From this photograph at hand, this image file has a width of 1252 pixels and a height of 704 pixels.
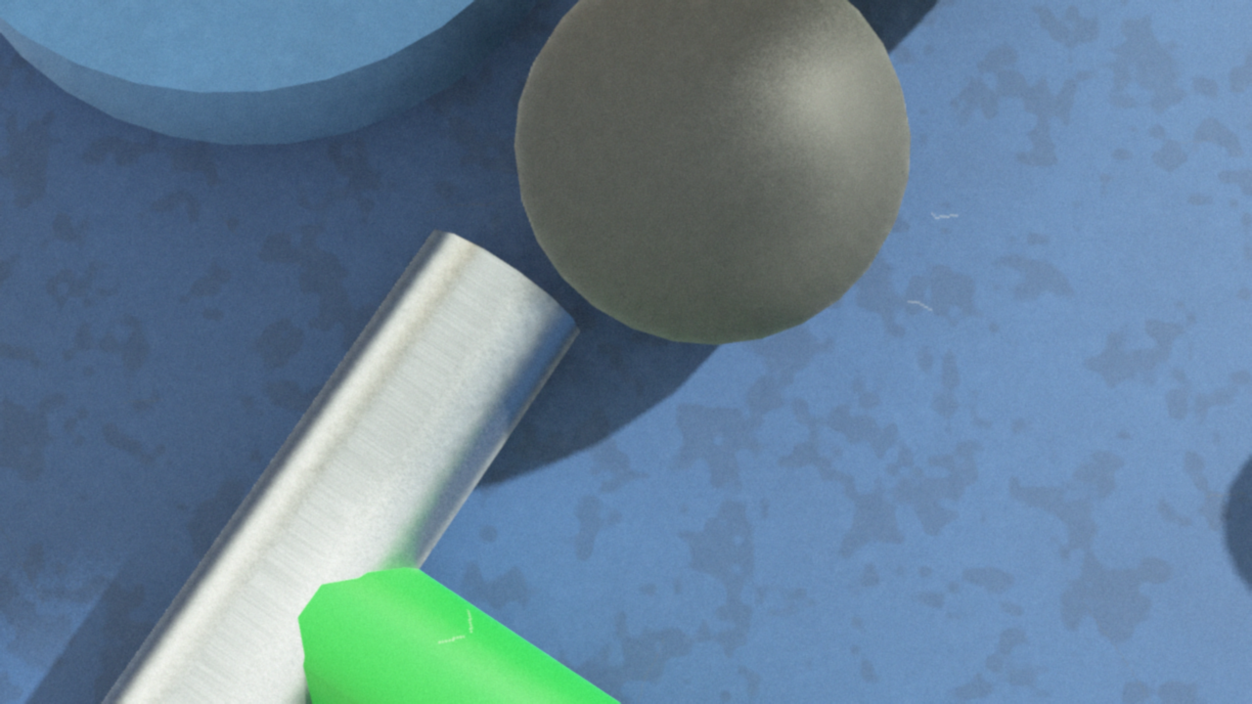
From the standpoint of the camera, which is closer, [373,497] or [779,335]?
[373,497]

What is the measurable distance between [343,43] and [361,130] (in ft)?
0.08

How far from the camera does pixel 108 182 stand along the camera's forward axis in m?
0.32

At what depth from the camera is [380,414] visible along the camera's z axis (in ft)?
0.93

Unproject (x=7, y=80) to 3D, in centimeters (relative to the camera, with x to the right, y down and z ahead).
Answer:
(-9.9, -4.3, 32.2)

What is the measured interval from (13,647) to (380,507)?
6.5 centimetres

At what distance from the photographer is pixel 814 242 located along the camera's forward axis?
0.885ft

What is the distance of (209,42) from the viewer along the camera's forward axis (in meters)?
0.30

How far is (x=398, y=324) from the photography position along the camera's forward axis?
0.29m

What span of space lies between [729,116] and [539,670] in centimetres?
8.2

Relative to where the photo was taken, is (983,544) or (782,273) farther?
(983,544)

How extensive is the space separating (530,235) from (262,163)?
44 millimetres

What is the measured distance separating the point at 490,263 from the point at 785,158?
49 mm

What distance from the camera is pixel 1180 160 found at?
1.051 ft

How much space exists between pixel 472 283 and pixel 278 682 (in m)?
0.06

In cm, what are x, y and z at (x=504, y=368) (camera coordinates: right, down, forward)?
(-1.7, 0.2, 28.8)

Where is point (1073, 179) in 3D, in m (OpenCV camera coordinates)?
(0.071, -0.027, 0.320)

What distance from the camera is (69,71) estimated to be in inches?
12.02

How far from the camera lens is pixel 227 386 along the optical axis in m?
0.31

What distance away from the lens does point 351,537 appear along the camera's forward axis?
28.0 centimetres
